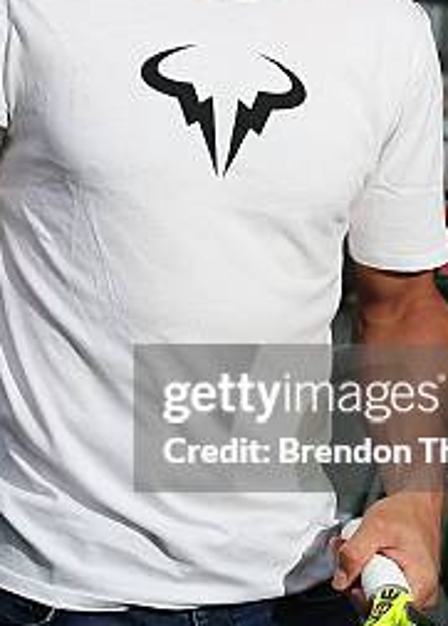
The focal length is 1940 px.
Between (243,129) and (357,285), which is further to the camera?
(357,285)

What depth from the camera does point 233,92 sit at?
1835 millimetres

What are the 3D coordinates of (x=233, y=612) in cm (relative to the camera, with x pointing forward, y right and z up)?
(190, 1, -29)

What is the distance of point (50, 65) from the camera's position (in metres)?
1.83

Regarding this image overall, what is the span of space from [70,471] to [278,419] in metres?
0.24

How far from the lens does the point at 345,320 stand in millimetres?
22641

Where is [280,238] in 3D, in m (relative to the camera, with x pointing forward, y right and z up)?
(1.88, 0.06, 0.07)

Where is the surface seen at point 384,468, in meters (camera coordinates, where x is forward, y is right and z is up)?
(2.12, 0.17, -0.17)

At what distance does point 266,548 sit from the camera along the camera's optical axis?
1.89 meters

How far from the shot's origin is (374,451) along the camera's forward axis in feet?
7.16

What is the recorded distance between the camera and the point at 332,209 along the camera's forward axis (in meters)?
1.92

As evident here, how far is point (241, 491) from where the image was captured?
6.27ft

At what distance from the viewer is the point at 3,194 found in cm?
189

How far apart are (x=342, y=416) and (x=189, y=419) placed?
164cm

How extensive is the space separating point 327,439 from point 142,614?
14.6 inches

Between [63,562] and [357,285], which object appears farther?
[357,285]

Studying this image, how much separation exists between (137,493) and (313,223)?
1.03 ft

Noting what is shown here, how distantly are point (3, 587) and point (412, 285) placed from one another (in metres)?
0.58

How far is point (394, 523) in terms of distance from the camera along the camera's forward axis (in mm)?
1979

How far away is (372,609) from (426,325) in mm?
400
